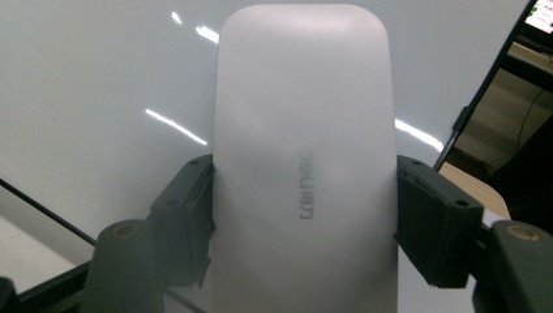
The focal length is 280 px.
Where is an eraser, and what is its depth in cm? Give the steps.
Position in the image: (303, 131)
Endpoints: (213, 158), (395, 158)
Apparent span = 395 − 213 = 182 px
Actual span ≈ 5.9 cm
Depth = focal length × actual span ÷ apparent span = 280 × 5.9 ÷ 182 = 9.1 cm
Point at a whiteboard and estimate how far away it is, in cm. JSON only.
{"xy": [98, 78], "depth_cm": 14.7}
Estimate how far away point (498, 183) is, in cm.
128.5
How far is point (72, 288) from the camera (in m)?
0.06
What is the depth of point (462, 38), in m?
0.13
